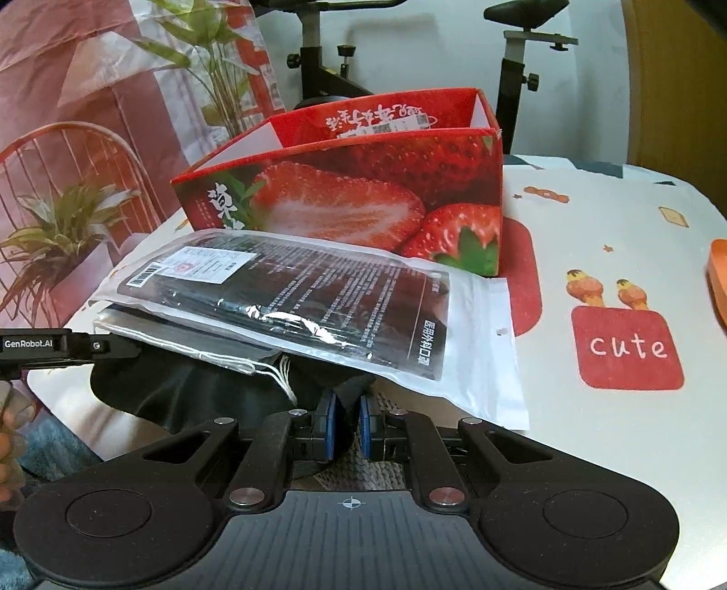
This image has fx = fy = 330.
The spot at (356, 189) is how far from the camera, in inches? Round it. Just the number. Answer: 10
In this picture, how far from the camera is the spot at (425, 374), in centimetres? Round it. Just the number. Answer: 16
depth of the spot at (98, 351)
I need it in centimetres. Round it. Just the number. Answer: 19
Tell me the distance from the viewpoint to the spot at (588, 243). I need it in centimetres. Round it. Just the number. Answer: 27
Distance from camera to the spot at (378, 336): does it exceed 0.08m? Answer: yep
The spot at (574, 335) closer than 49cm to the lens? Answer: yep
